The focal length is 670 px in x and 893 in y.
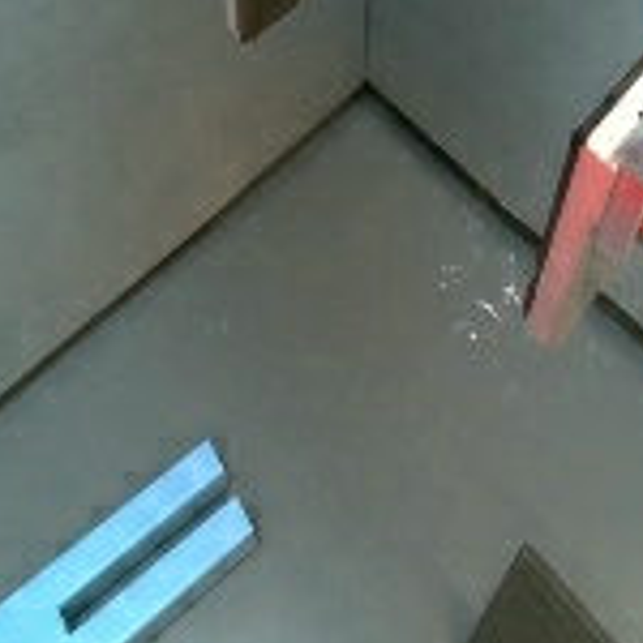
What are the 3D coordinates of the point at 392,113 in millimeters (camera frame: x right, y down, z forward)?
(44, -96, 406)

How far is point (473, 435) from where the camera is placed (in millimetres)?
314

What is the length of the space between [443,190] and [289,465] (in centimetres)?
15.1

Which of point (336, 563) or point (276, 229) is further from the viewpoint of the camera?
point (276, 229)

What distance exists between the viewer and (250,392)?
328 mm

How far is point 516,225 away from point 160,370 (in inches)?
7.79

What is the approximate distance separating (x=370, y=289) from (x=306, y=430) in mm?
69

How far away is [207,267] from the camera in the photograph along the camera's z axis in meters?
0.361

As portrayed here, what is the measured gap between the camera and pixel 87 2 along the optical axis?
0.325m

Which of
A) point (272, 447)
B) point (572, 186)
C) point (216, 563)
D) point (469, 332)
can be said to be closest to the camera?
point (572, 186)

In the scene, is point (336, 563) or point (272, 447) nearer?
point (336, 563)

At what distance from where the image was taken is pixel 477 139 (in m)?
0.370

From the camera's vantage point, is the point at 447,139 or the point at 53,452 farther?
the point at 447,139

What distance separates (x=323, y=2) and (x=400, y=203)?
102mm

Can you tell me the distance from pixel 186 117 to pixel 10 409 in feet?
0.454

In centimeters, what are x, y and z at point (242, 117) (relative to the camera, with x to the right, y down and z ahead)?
(-4.3, -8.5, 36.9)

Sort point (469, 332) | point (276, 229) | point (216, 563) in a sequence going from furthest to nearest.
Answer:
point (276, 229)
point (469, 332)
point (216, 563)

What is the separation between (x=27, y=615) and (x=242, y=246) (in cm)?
16.6

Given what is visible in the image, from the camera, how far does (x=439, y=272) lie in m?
0.355

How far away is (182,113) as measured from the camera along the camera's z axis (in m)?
0.353

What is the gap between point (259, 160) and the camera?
1.236 ft

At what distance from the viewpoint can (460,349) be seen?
1.096 ft

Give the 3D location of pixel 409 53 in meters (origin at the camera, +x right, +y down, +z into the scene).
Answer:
(0.052, -0.120, 0.392)
